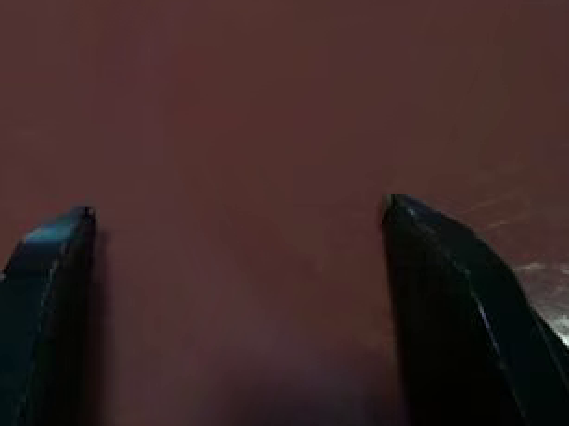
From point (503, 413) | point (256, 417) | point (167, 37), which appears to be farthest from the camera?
point (167, 37)

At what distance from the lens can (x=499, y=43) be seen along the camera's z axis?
125 mm

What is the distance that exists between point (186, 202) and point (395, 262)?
3.3cm

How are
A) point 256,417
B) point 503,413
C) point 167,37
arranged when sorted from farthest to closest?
point 167,37
point 256,417
point 503,413

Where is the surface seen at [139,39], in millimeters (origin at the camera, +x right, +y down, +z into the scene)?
(-25, -31, 129)

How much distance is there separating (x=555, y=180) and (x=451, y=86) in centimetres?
2.1

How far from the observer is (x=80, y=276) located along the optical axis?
0.325 ft

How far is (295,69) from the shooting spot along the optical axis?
0.414ft

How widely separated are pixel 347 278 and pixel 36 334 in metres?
0.050

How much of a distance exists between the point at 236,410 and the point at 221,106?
0.049 metres

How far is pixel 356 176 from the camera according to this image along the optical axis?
0.119 m

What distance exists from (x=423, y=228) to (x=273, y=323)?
0.085ft

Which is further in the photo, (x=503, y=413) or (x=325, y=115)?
(x=325, y=115)

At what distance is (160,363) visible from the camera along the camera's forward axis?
0.339 ft

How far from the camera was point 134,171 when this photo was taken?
11.8 cm

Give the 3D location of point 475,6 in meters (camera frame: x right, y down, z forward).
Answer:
(0.031, -0.035, 0.128)

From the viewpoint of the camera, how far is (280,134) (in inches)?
4.81

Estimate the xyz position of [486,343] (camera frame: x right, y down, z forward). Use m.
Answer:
(0.020, 0.013, 0.082)

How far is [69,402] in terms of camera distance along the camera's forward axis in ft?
0.294

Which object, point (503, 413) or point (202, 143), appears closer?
point (503, 413)

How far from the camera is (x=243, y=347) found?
0.107 meters

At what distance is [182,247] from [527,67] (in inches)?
2.41

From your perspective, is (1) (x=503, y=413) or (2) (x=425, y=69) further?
(2) (x=425, y=69)
